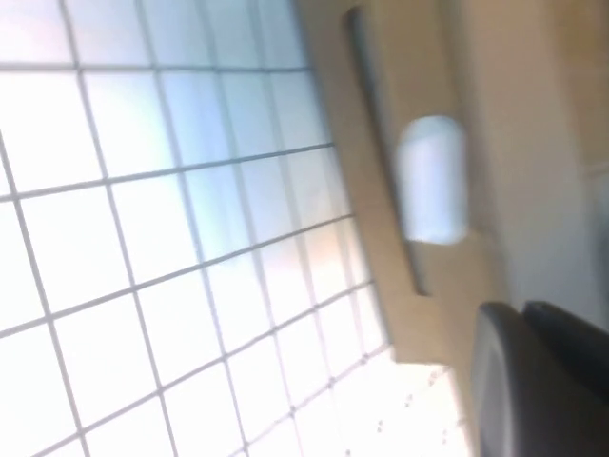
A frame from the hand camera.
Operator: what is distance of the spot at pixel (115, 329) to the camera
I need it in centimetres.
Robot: about 26.0 centimetres
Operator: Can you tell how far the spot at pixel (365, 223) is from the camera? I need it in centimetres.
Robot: about 38.1 centimetres
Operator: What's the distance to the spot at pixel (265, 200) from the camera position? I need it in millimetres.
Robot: about 346 millimetres
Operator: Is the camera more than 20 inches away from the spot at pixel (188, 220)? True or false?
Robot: false
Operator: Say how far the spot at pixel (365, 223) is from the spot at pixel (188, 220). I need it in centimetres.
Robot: about 13.0 centimetres
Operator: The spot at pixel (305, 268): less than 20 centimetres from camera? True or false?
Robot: false
